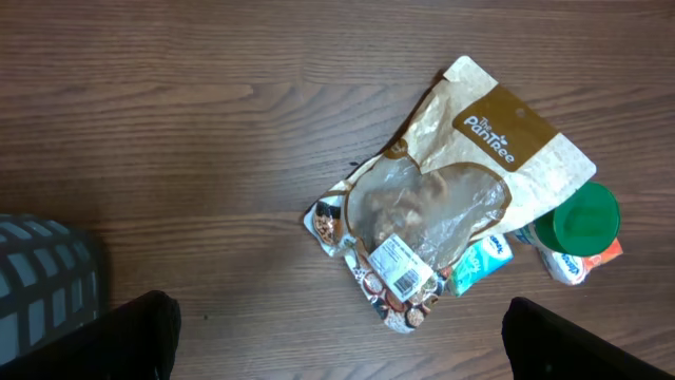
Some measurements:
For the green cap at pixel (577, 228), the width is 0.068 m.
